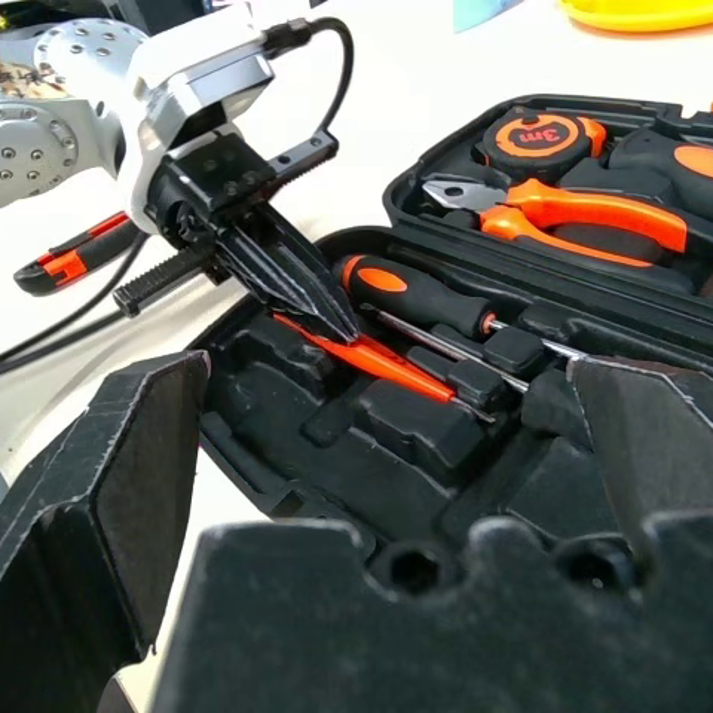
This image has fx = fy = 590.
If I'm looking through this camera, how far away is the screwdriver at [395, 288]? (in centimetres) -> 26.5 centimetres
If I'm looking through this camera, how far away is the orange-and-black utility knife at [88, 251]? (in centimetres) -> 40.7 centimetres
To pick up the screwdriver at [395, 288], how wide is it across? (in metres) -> 0.022 metres
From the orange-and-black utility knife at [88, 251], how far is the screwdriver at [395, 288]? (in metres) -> 0.249 metres
